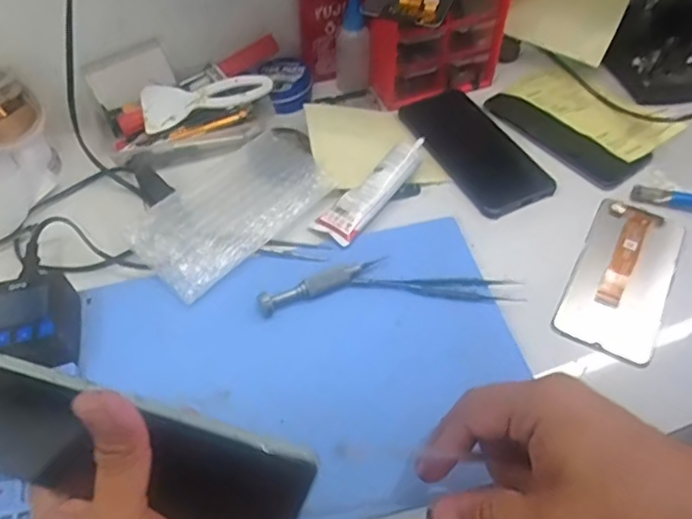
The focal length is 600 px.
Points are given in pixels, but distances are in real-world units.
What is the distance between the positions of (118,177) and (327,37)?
0.848 ft

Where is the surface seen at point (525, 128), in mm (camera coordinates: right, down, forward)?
(180, -132, 598)

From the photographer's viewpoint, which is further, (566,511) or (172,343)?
(172,343)

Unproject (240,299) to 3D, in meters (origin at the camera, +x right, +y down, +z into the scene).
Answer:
(-0.081, 0.031, 0.454)

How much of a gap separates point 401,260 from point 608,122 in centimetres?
28.7

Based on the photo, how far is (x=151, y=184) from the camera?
0.529 meters

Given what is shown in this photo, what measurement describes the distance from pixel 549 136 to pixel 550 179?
5.8 cm

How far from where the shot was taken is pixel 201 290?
0.458 m

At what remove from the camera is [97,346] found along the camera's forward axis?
1.431 feet

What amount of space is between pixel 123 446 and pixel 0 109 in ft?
1.346

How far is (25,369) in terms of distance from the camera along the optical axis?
0.259m

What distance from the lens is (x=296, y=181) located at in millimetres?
521

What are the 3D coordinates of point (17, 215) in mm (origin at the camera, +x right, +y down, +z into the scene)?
(-289, -39, 525)

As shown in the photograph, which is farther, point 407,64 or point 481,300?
point 407,64

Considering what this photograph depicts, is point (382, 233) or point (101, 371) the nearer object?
point (101, 371)

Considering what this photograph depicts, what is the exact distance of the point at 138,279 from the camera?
1.568 feet

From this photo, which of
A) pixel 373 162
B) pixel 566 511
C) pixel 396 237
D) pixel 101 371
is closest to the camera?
pixel 566 511

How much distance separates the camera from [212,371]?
42.7cm

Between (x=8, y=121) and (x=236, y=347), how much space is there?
300mm

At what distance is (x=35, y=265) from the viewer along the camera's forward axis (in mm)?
477

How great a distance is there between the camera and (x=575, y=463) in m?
0.278

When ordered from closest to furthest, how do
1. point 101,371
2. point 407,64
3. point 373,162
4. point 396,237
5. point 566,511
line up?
point 566,511, point 101,371, point 396,237, point 373,162, point 407,64

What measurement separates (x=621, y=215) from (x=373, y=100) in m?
0.276
